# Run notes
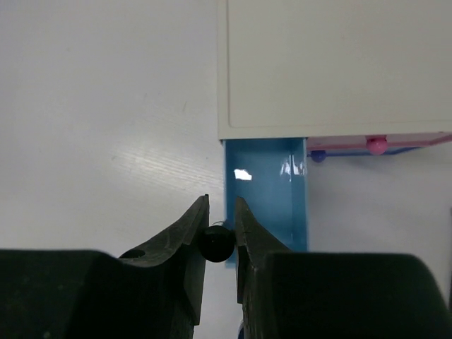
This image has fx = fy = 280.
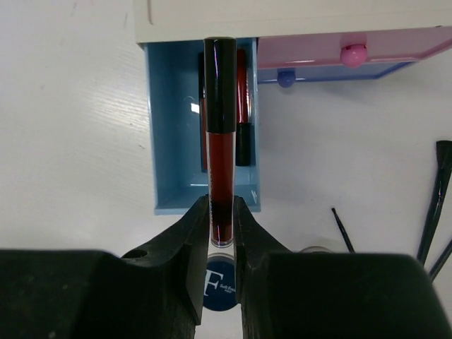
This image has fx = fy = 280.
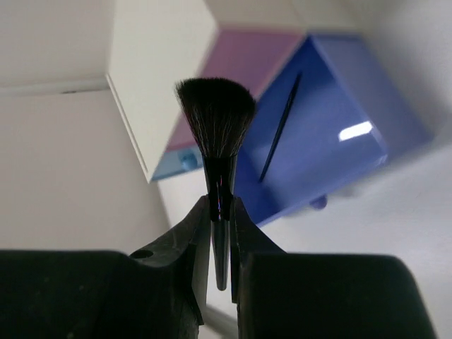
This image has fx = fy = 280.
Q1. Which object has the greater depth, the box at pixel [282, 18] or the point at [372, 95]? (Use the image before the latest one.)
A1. The point at [372, 95] is further.

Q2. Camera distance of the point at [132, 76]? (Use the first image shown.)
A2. The camera is 42.9cm from the point at [132, 76].

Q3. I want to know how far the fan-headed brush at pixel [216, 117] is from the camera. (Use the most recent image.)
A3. Somewhere near 9.9cm.

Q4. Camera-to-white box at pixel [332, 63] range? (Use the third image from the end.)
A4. Maybe 24.7cm.

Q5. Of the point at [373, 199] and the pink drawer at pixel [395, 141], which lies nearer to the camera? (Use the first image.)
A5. That's the pink drawer at pixel [395, 141].

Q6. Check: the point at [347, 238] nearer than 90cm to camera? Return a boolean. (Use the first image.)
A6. True

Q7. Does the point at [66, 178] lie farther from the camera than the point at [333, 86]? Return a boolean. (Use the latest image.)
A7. True

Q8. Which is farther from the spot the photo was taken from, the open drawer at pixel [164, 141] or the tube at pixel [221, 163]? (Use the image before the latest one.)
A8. It would be the open drawer.

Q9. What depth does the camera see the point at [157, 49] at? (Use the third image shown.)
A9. About 26.0cm.

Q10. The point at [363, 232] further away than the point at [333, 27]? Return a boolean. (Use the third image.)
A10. True

